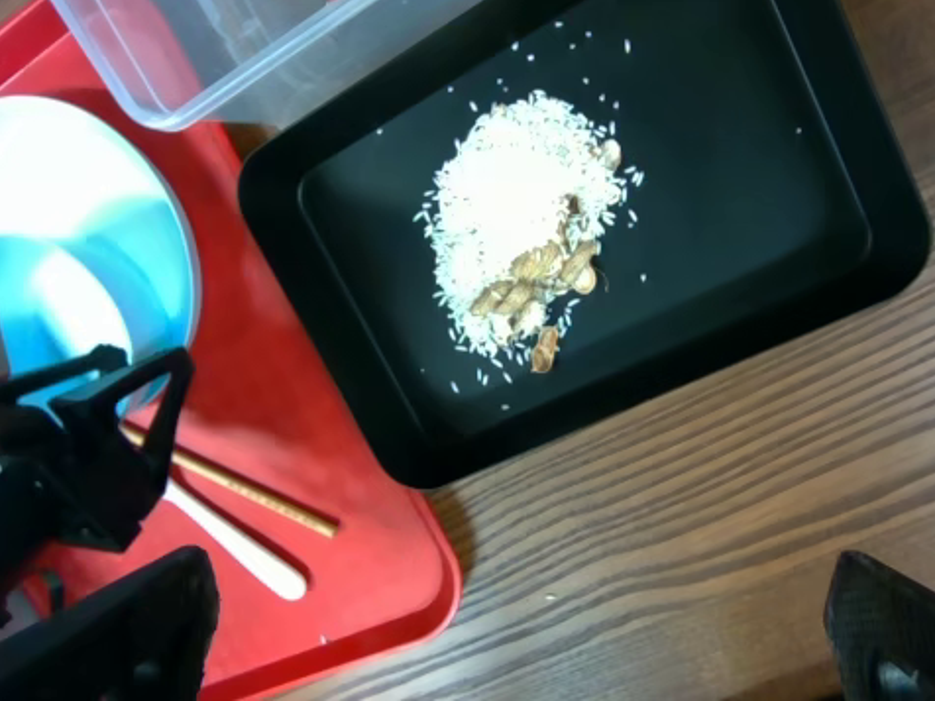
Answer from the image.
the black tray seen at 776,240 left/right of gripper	right
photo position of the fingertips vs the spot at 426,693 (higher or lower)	higher
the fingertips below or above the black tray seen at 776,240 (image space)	below
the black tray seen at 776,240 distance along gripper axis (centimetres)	22.1
